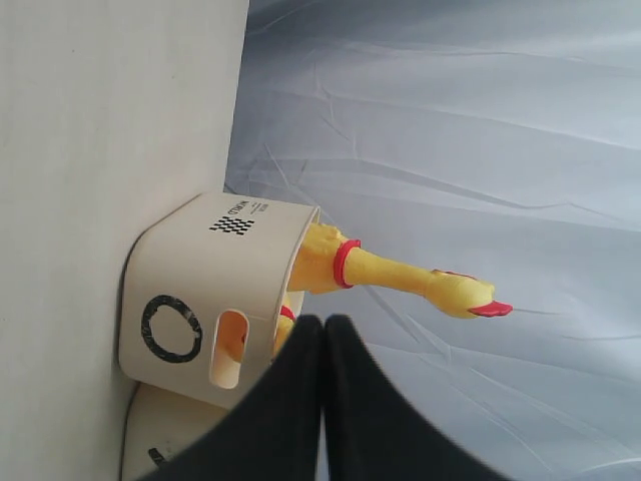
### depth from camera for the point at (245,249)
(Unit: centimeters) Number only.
44.6

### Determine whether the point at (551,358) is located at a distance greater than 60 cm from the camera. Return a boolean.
True

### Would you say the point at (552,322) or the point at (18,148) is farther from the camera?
point at (552,322)

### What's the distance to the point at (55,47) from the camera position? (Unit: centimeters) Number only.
28.6

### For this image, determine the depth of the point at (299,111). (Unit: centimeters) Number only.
81.4

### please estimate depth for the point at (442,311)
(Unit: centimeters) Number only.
45.3

